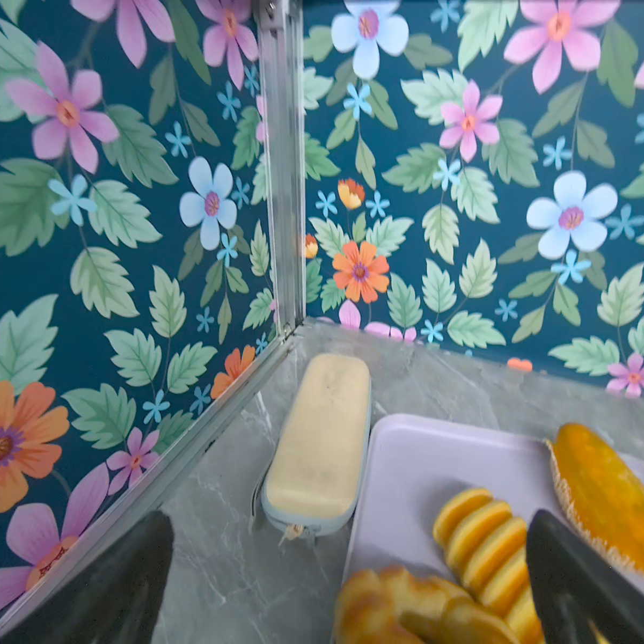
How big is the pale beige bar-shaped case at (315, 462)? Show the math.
Actual span: about 16.5 cm
Edge pixels: (302, 529), (336, 355)
Span in pixels = sqrt((336 - 302)^2 + (529 - 355)^2) = 177 px
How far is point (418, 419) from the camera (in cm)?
36.5
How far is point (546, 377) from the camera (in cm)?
45.8
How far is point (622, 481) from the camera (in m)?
0.26
